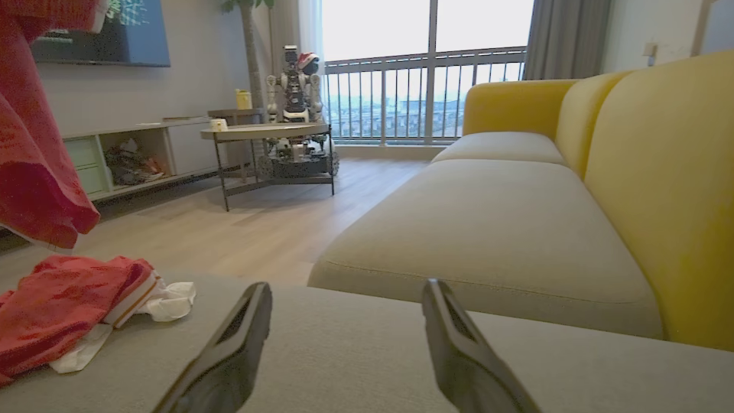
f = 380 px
From the viewpoint of this photo, the point at (x=435, y=1) is 325cm away.
The point at (x=591, y=249) sits 62cm from the camera.
The point at (x=410, y=106) sits 347cm from the camera.
Comparing how far the point at (x=525, y=311) and the point at (x=268, y=247) are from the camera, the nearer is the point at (x=525, y=311).
Measured point to point, the point at (x=151, y=397) and the point at (x=410, y=106) are 340cm apart.
Looking through the camera, the point at (x=416, y=142) is about 353cm away.
Relative to the camera, the point at (x=151, y=397) sits at a depth of 28cm.
The segment joining the point at (x=435, y=1) and the point at (x=591, y=249) has a length of 316cm.
